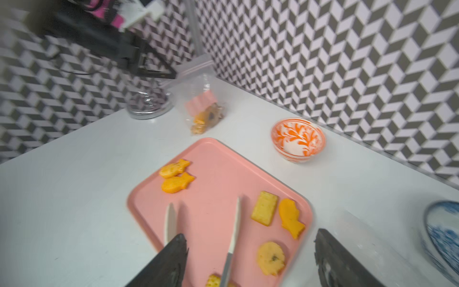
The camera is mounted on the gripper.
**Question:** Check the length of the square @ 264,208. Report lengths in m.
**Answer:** Somewhere around 0.056 m.

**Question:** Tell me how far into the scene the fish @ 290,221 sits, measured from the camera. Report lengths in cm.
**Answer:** Looks like 27.9 cm.

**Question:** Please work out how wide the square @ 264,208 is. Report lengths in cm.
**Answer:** Something like 3.6 cm.

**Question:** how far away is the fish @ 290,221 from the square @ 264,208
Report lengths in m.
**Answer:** Somewhere around 0.048 m.

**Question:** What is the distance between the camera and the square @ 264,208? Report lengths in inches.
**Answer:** Depth: 11.6 in.

